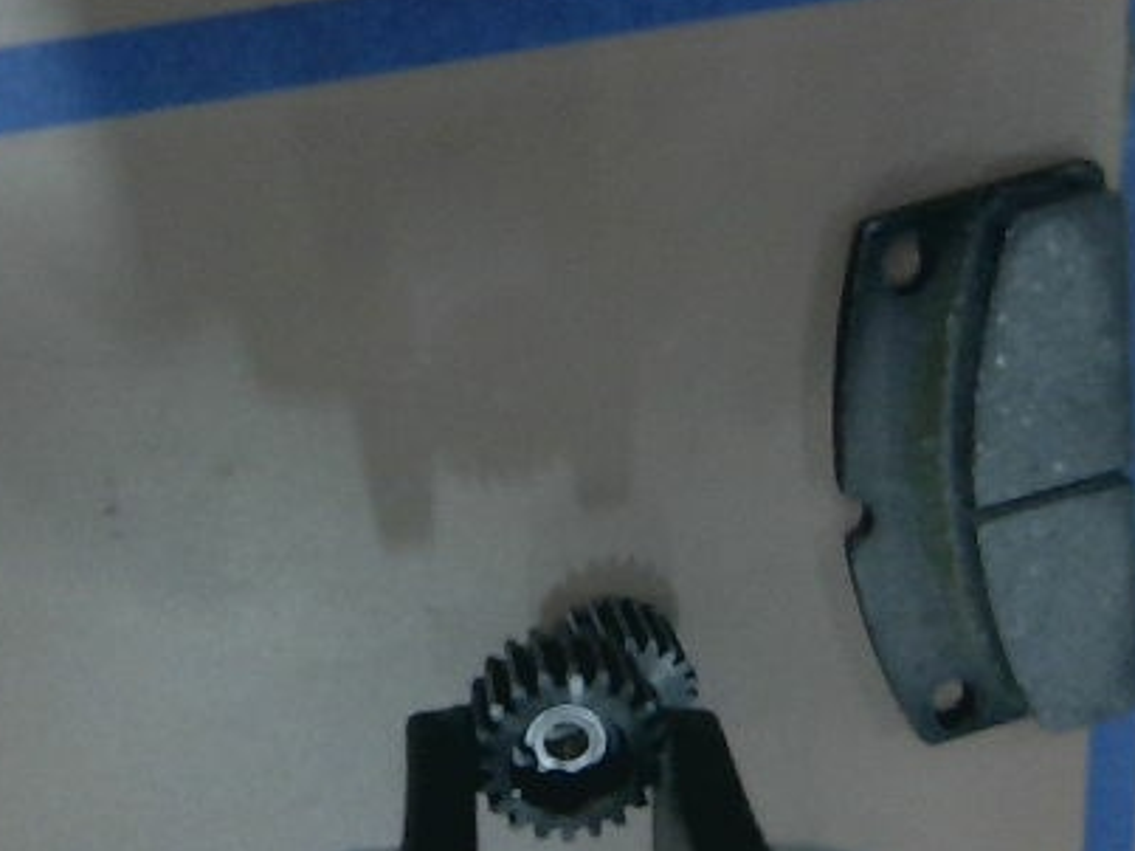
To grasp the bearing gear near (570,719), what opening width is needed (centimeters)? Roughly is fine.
2 centimeters
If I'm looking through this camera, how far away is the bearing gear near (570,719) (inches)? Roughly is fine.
6 inches
